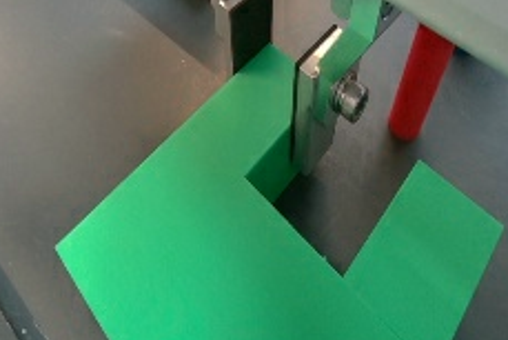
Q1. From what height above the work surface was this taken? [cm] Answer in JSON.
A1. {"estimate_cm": 12.5}

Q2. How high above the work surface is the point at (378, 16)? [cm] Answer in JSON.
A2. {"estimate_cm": 5.8}

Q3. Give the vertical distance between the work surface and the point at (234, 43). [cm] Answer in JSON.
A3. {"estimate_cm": 3.2}

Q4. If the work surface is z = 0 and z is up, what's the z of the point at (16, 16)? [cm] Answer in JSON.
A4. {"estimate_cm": 0.0}

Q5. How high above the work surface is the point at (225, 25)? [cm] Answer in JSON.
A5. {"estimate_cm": 3.8}

